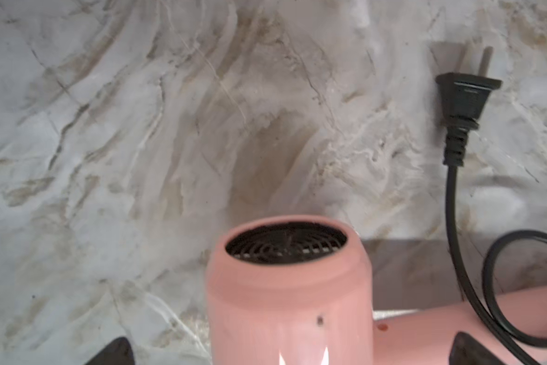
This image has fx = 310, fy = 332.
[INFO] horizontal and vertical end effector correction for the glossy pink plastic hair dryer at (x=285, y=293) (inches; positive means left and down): (0.1, -0.1)
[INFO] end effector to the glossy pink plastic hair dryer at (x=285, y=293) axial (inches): 0.8
